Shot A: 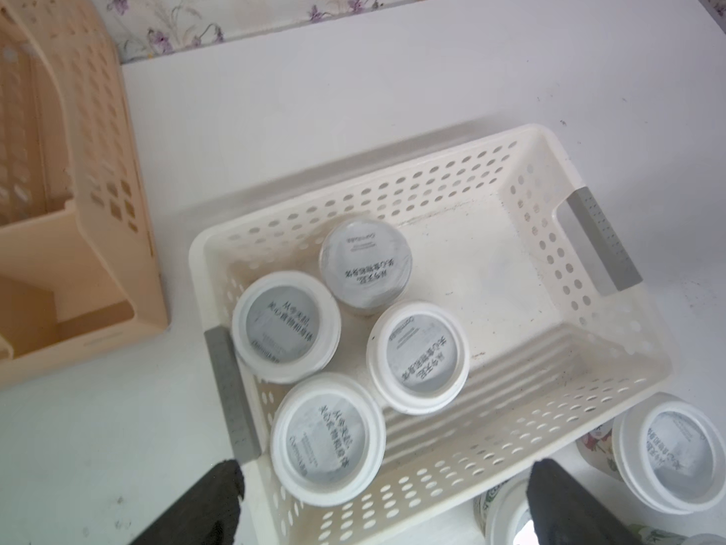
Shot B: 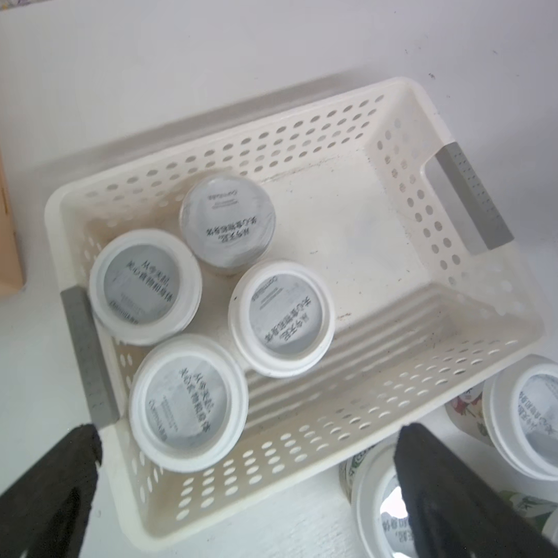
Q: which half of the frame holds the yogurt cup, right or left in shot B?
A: right
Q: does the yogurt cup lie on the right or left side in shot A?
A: right
